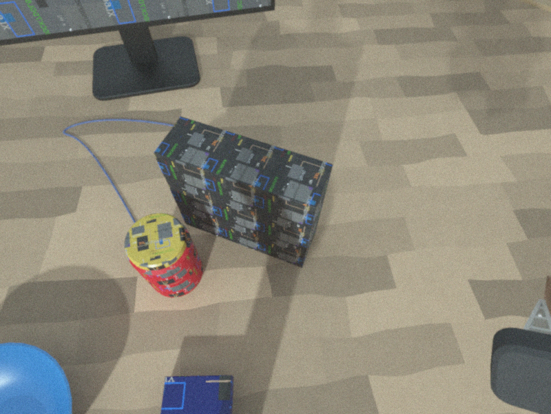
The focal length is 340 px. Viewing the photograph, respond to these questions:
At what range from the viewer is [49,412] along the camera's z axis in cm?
42.0

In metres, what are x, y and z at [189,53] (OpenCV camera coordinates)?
(-0.192, -0.341, 0.763)

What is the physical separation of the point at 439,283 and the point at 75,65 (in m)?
0.838

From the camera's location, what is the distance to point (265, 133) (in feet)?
2.166

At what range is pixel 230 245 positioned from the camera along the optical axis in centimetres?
54.1

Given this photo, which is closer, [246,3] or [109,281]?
[109,281]

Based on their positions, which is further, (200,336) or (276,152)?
(200,336)

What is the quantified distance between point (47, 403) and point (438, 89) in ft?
2.807

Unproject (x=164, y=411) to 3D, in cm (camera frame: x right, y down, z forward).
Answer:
(-13.0, 24.0, 40.4)

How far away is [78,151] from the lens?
0.632 metres

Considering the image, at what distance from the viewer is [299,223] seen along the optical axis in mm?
409

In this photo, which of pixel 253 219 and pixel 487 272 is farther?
pixel 487 272

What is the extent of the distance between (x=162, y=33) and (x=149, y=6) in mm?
180

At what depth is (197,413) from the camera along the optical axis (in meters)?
0.403

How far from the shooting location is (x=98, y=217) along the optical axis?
0.563 metres

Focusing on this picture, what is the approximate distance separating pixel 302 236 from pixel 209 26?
64.8 centimetres

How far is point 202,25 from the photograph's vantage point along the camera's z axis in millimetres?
834
